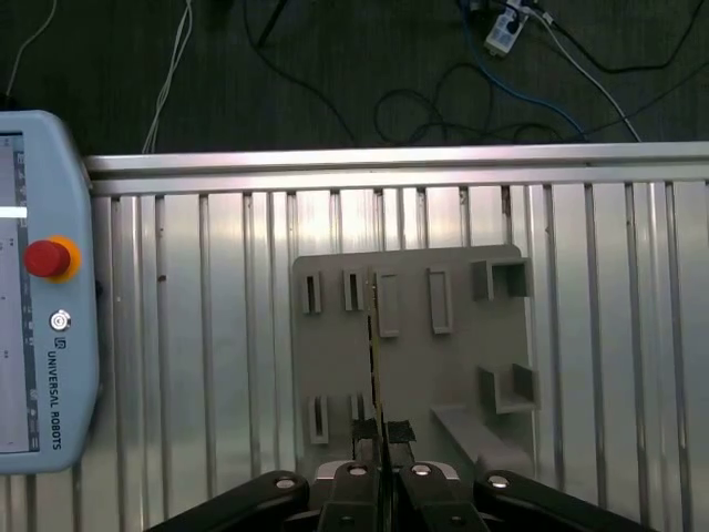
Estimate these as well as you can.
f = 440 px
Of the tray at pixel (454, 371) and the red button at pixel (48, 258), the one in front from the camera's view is the red button.
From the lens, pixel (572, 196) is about four hundred nine millimetres away.
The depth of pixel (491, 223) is four hundred six millimetres.
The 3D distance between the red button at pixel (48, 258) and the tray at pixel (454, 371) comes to three hundred forty-four millimetres.
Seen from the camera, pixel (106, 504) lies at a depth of three hundred eighty-five millimetres.
